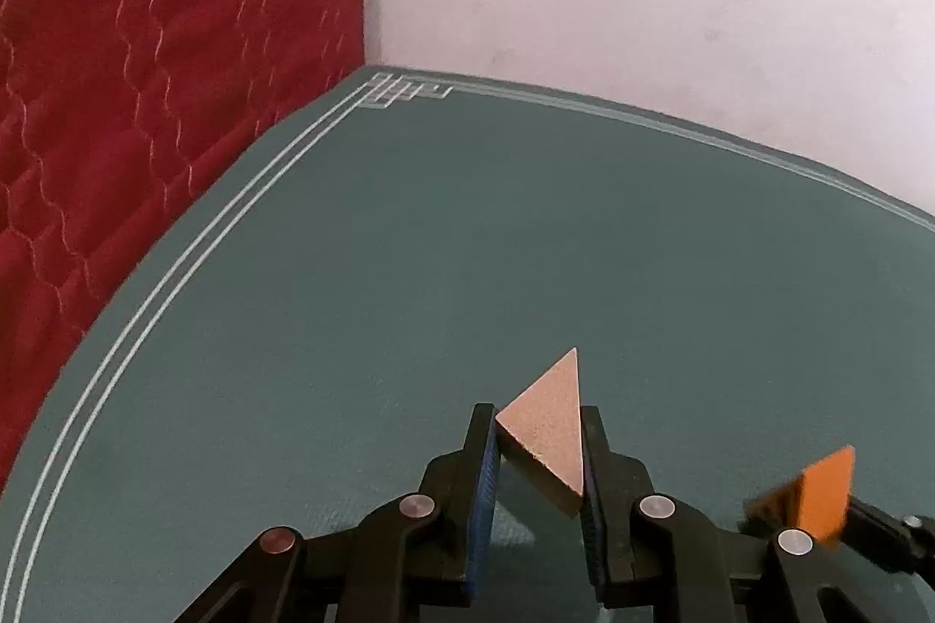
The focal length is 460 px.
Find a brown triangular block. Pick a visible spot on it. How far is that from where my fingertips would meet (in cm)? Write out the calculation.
Where the fingertips would meet: at (530, 418), depth ≈ 13.1 cm
Brown triangular block: at (541, 424), depth ≈ 10.2 cm
Ahead = object depth - fingertip depth = 10.2 - 13.1 = -2.9 cm
Right of the fingertips ≈ 0.3 cm
Down from the fingertips ≈ -0.6 cm
Total distance = √(ahead² + right² + down²) = √((-2.9)² + 0.3² + (-0.6)²) = 3.0 cm
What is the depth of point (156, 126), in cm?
19.4
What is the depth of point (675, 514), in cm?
7.4
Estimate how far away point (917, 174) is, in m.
0.39
